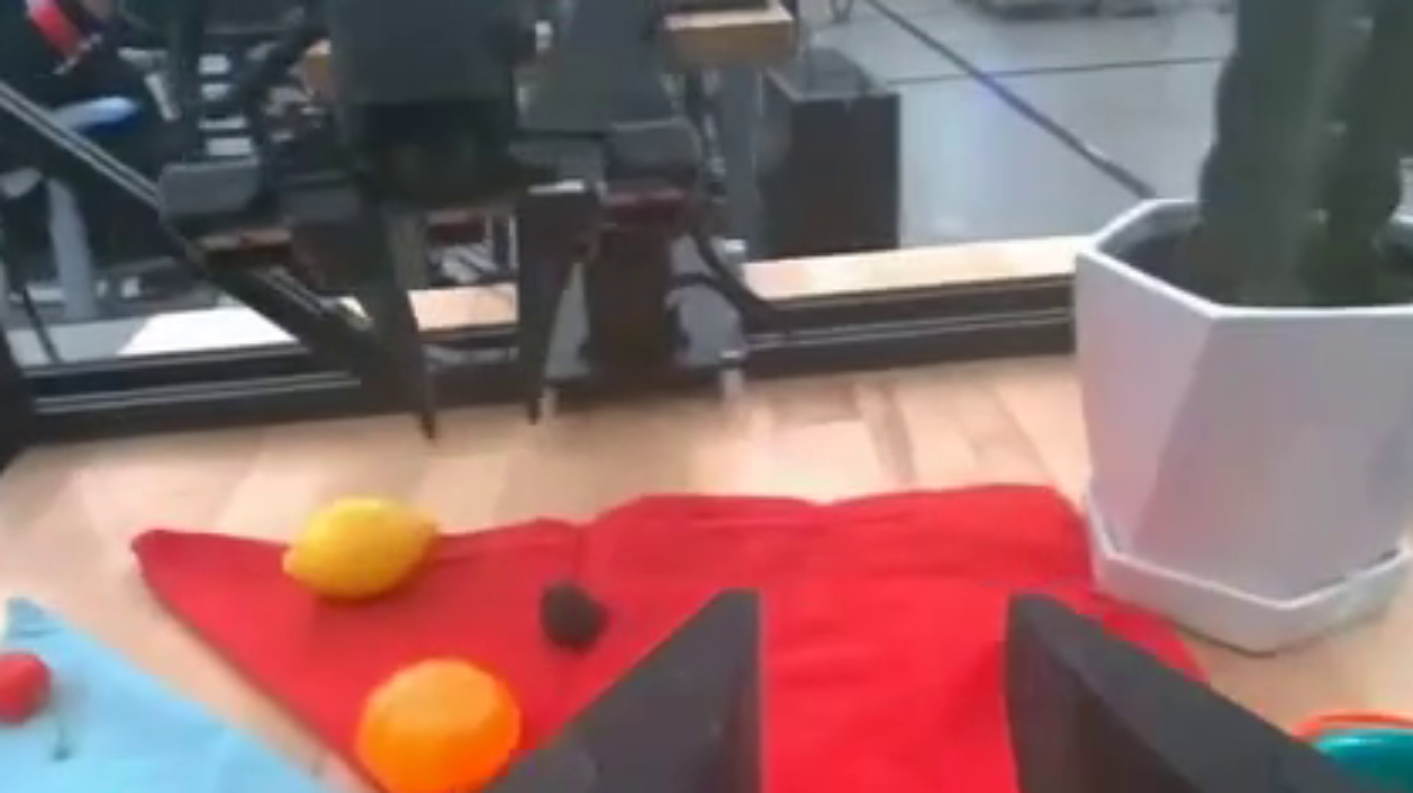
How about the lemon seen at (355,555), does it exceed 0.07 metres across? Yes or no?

no

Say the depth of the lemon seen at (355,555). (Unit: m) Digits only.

0.455

